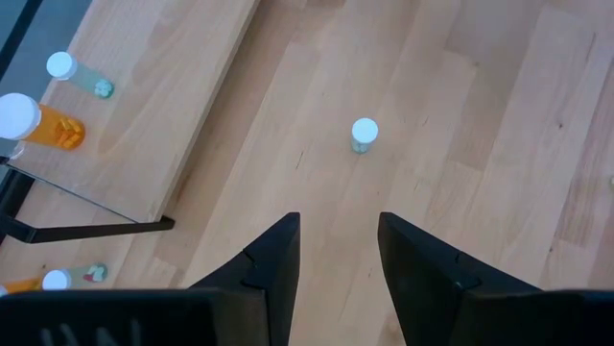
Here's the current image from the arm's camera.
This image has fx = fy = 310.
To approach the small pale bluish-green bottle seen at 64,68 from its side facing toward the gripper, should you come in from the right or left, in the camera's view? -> right
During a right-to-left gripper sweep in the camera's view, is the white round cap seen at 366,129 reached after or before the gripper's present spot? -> before
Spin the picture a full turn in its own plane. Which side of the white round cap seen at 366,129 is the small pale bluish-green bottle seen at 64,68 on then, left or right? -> left
